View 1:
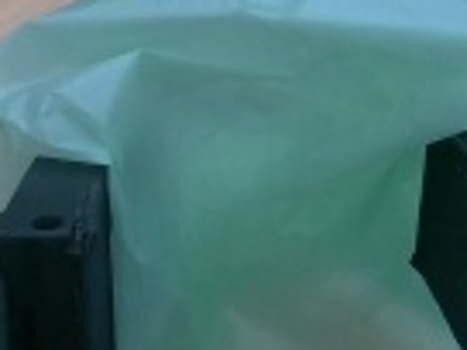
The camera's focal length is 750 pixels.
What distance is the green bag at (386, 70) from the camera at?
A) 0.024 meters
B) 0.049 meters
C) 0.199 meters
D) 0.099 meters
D
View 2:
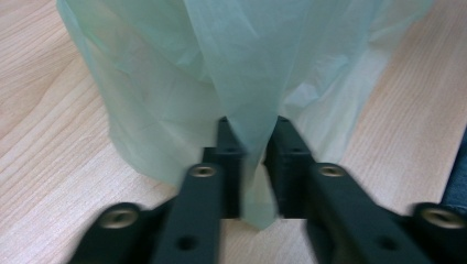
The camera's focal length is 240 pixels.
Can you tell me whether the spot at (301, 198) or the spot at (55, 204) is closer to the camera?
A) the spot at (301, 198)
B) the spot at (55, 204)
A
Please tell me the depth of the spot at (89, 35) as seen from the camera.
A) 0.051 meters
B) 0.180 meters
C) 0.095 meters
B
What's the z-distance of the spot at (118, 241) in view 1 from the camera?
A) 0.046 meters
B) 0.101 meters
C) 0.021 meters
B
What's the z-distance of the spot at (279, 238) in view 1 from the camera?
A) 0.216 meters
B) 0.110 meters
B
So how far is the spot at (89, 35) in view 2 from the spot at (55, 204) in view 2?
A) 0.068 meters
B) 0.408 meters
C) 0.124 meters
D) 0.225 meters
C
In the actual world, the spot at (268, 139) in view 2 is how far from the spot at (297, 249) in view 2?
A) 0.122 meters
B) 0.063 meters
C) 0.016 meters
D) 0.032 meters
B
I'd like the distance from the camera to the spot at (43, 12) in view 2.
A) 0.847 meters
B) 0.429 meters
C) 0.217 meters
C
